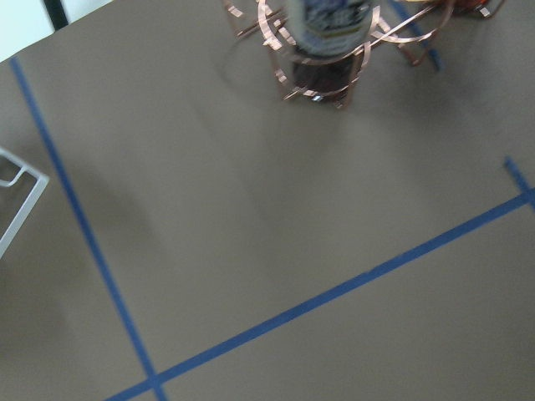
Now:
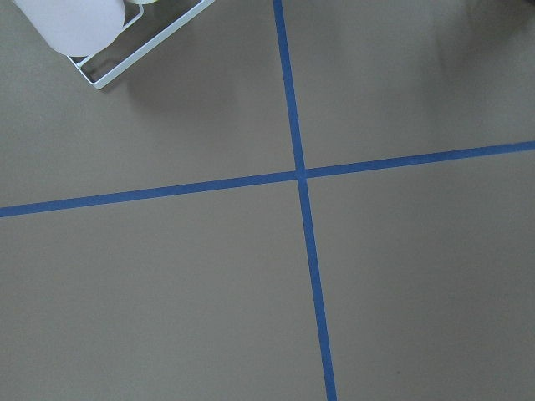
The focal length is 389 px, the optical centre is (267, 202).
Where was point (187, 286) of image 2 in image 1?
out of view
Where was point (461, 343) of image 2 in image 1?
out of view
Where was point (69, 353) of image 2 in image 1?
out of view
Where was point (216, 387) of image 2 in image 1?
out of view
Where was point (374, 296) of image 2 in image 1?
out of view
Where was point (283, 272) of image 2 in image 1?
out of view
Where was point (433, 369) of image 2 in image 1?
out of view
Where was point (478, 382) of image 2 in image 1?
out of view
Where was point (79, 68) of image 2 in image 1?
out of view
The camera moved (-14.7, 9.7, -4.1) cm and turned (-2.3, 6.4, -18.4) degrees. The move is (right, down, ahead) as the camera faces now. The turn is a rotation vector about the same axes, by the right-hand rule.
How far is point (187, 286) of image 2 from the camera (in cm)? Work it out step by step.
Match in image 1: out of view, so can't triangulate
Estimated depth: about 40.9 cm
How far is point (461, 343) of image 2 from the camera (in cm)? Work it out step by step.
Match in image 1: out of view, so can't triangulate
Estimated depth: about 41.0 cm
